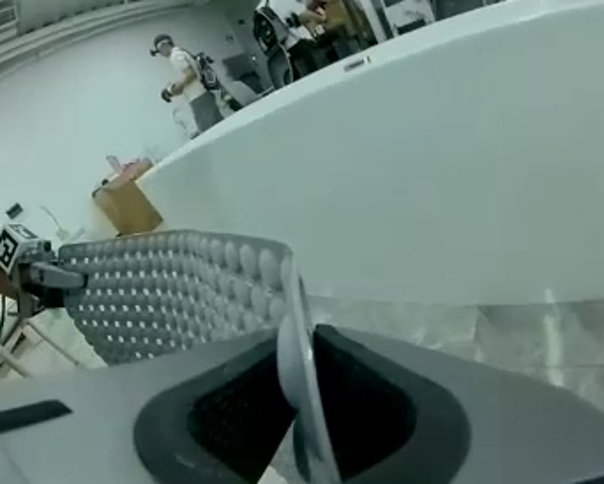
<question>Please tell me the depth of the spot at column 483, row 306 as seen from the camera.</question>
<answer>The depth is 0.559 meters.</answer>
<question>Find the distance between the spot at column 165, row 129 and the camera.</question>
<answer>3.461 meters or so.</answer>
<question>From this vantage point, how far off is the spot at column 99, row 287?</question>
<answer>The depth is 0.408 meters.</answer>
